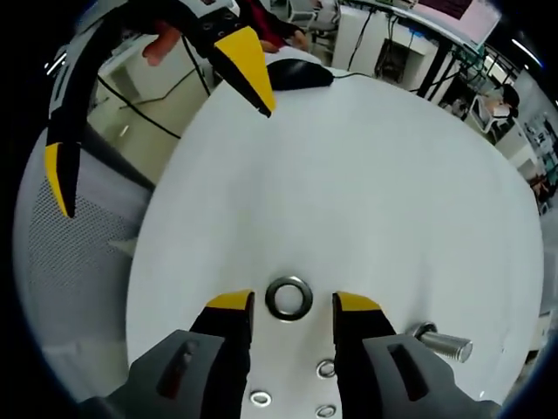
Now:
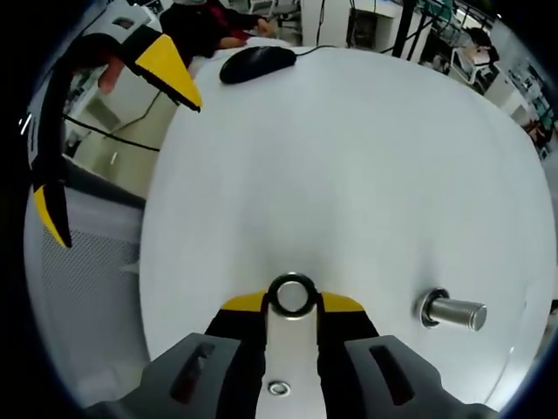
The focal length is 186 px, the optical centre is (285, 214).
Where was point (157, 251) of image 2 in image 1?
[158, 237]
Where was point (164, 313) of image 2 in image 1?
[152, 302]
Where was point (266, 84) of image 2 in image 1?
[300, 97]
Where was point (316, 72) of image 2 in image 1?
[349, 97]
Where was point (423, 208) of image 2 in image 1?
[425, 246]
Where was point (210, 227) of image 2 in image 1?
[221, 226]
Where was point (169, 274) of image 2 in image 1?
[166, 264]
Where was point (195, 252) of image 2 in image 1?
[200, 248]
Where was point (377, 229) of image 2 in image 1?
[383, 259]
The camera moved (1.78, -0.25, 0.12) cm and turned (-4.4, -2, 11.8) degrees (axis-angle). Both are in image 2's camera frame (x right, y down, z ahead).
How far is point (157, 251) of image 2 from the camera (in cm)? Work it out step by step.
Same point in image 1: (158, 237)
Lens distortion: too large to triangulate
Estimated depth ≈ 14.5 cm
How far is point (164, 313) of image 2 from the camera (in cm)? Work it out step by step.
Same point in image 1: (152, 302)
Lens distortion: too large to triangulate
Estimated depth ≈ 12.9 cm
